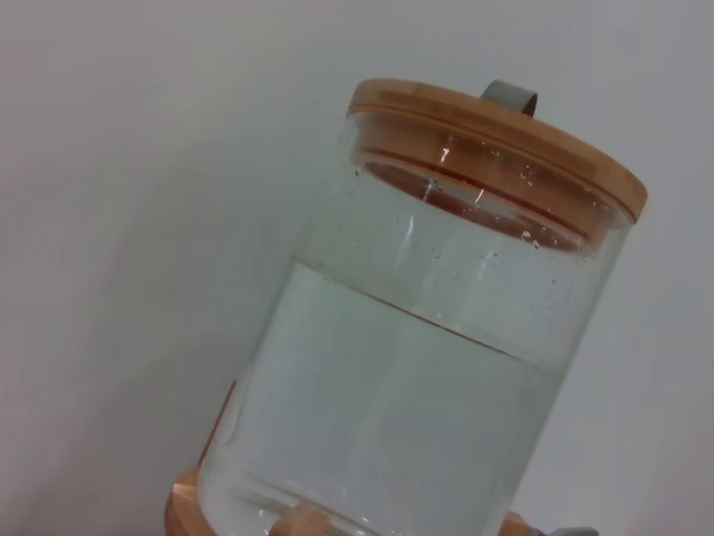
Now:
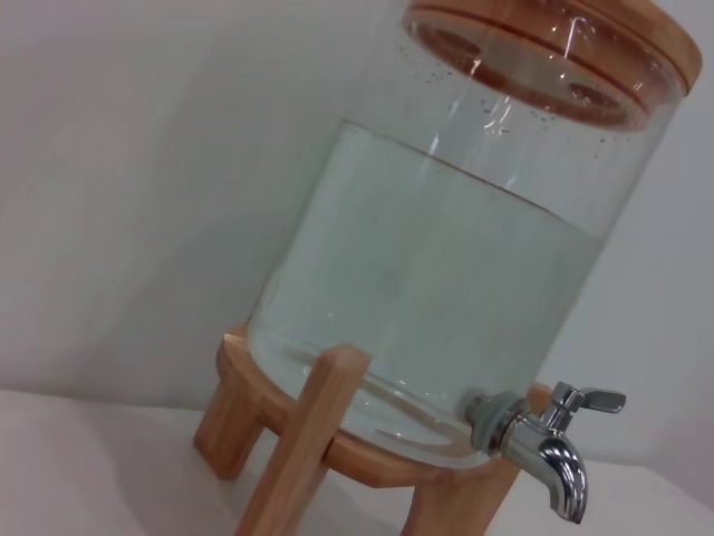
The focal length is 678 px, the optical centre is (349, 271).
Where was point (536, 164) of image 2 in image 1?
[488, 305]
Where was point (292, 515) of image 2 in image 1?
out of view
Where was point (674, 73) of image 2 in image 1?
[619, 207]
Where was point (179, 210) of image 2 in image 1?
[131, 339]
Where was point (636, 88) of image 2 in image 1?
[583, 223]
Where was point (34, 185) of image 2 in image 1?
out of view
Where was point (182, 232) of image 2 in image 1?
[135, 361]
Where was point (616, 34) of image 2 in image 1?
[557, 176]
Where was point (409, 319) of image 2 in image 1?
[369, 467]
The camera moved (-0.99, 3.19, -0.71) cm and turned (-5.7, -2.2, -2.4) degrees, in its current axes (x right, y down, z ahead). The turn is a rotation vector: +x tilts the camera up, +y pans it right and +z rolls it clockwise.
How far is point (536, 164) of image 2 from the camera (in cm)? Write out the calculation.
In image 1: (488, 305)
Lens distortion: small
Without the rotation = (488, 305) rotated by (5.7, 2.2, 2.4) degrees = (515, 244)
Disparity in y = 244 - 164 = 80 px
Pixels from centre = 244 - 271 = -27 px
Depth = (focal length · move down - pixels from centre · move ahead) / disparity = (678 · 3.19 - (-27) · (-0.71)) / 80 = (2162.82 - 19.17) / 80 = 2143.65 / 80 = 26.8 cm
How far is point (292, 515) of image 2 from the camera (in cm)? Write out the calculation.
In image 1: out of view, so can't triangulate
Depth ≈ 27.7 cm
